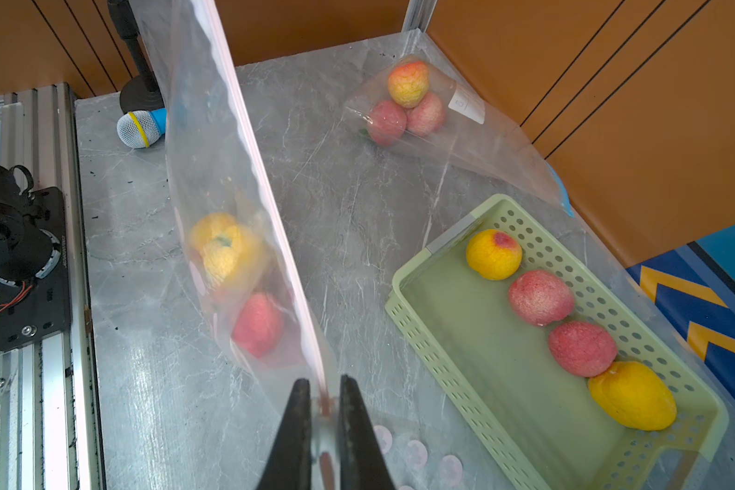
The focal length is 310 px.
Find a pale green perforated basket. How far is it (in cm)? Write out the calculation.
Position in the image: (566, 454)
Edges: (485, 446), (623, 304)
Size in pixels = √((623 − 485)² + (446 − 304)²) = 198 px
True size ≈ 21.7 cm
Distance from the camera = focal length × true size ÷ size in pixels = 310 × 21.7 ÷ 198 = 34.0 cm
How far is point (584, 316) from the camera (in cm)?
39.1
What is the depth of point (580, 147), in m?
0.505
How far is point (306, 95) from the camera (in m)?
0.580
